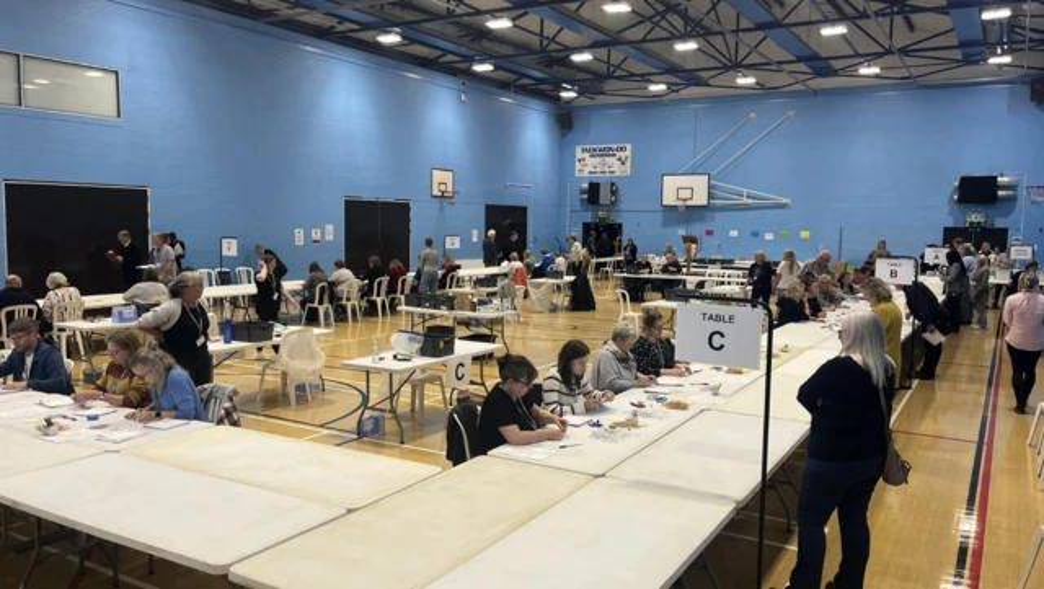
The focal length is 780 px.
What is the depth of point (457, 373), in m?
6.891
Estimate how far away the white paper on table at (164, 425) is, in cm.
436.1
